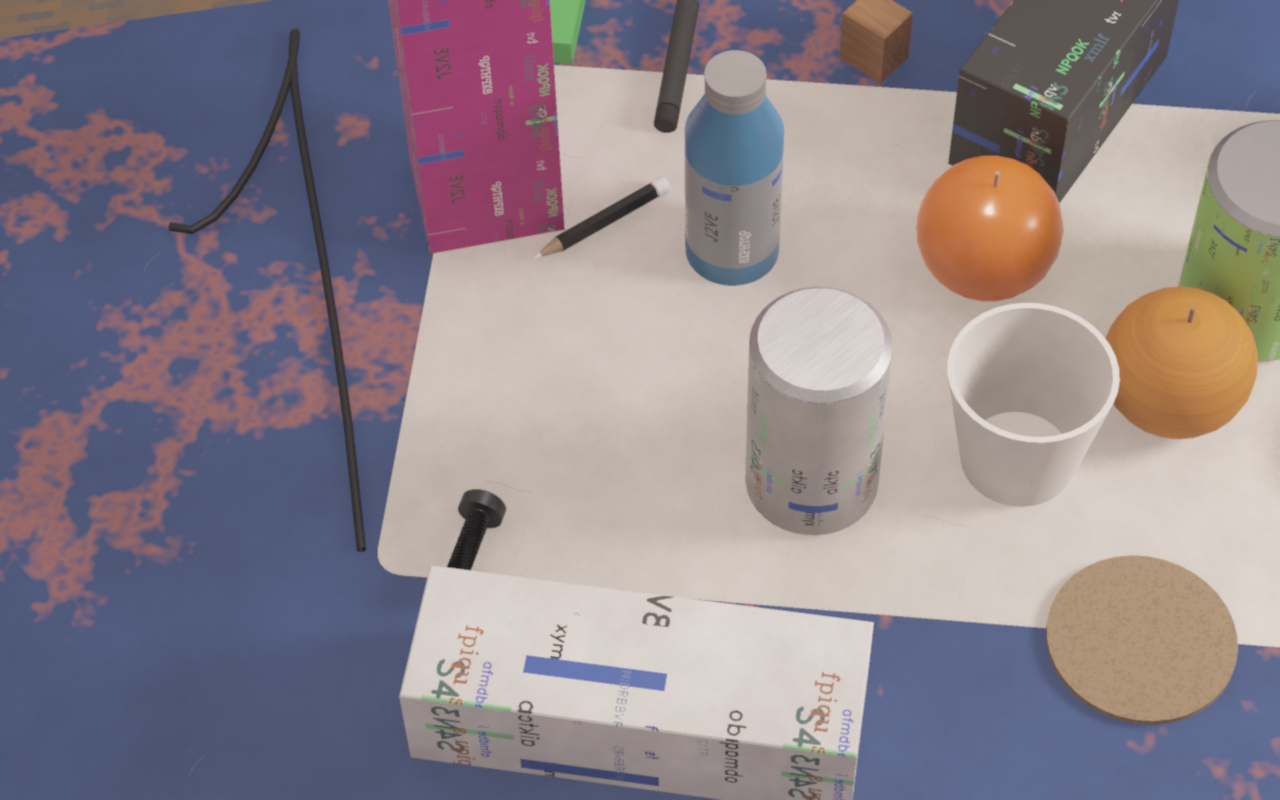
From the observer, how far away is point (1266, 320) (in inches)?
52.14

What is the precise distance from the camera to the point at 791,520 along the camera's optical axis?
1292 millimetres

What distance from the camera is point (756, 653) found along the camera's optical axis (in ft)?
3.932

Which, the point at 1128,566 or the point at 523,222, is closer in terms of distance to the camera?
the point at 1128,566

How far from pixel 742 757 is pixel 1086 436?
0.229 metres

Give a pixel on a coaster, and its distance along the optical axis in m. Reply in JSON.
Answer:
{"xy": [1141, 640], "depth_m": 1.263}

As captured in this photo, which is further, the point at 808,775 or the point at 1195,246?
the point at 1195,246

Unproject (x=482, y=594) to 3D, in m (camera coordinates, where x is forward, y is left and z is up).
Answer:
(1.218, 0.072, -0.089)

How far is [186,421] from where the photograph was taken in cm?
134.9

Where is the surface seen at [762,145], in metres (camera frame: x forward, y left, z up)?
(1.312, -0.060, 0.125)

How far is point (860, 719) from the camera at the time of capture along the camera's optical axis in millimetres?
1179

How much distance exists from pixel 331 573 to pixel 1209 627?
0.423 m

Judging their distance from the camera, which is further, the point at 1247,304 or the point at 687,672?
the point at 1247,304

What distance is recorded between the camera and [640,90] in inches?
57.90

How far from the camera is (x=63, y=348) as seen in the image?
1.377m

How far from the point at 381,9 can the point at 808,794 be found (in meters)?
0.550

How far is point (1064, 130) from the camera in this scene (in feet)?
4.463

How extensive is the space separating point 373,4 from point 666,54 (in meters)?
0.173
